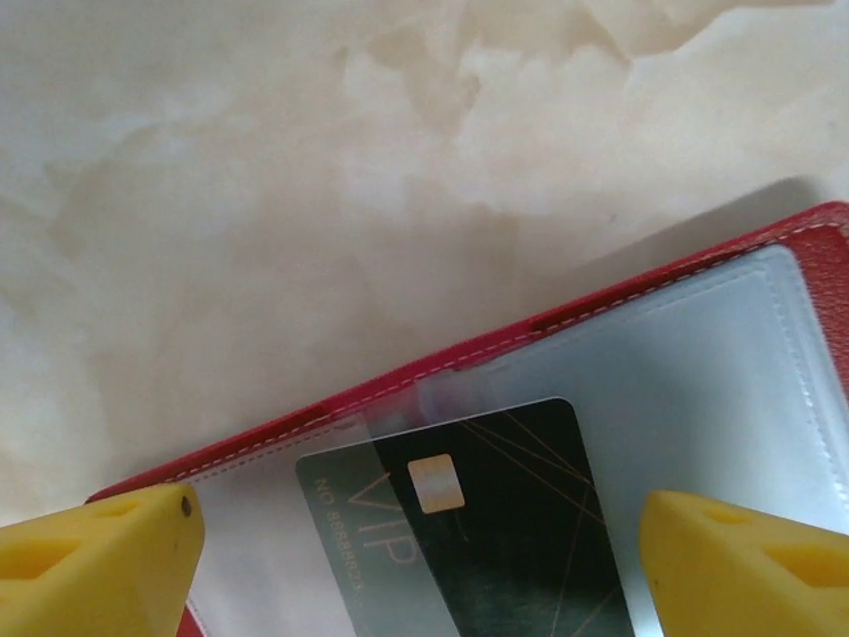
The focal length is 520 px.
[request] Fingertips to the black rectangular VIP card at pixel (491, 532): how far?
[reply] 1.8 centimeters
